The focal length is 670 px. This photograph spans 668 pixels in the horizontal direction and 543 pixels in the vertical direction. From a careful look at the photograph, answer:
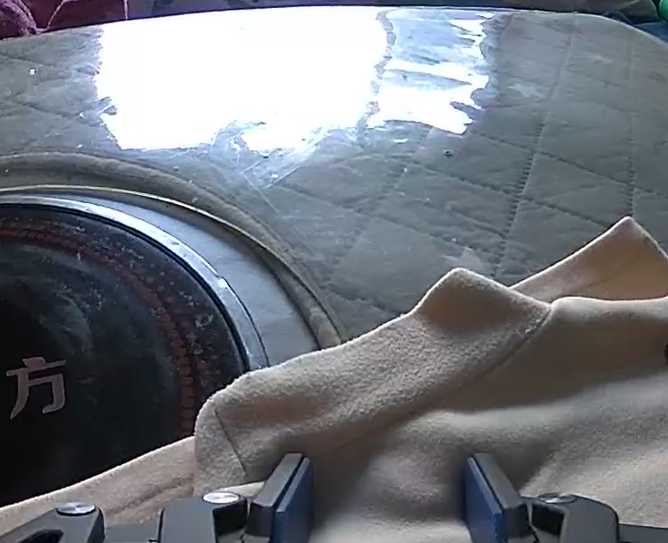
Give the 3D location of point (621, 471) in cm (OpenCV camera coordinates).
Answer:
(7.4, 5.1, 15.4)

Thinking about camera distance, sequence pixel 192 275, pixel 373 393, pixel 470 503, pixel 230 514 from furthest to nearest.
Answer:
pixel 192 275, pixel 373 393, pixel 470 503, pixel 230 514

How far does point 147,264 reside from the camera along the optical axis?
0.243 m

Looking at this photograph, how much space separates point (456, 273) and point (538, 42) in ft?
1.249

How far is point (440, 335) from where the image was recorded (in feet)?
0.606

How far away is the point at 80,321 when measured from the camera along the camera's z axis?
0.711ft

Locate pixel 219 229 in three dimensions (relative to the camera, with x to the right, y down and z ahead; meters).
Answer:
(-0.045, -0.017, 0.261)

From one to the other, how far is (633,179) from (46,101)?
328 mm

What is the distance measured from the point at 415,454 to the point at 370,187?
0.519 ft

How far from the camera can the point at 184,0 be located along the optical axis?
1.433 meters

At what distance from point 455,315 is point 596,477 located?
0.202 feet

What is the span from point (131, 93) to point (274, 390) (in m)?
0.249

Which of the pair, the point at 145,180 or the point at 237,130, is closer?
the point at 145,180

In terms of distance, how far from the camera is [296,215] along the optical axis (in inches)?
10.64

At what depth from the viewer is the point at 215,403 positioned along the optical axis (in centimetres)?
16.7

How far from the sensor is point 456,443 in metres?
0.159

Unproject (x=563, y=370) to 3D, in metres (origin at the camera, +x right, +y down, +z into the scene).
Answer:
(0.065, 0.028, 0.180)

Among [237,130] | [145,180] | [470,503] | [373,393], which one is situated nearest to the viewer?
[470,503]

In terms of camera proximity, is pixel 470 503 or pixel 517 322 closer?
pixel 470 503

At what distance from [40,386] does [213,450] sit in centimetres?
7.3

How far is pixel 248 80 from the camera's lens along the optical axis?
0.376 m

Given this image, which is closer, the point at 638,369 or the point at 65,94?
the point at 638,369

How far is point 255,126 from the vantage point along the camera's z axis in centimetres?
33.1
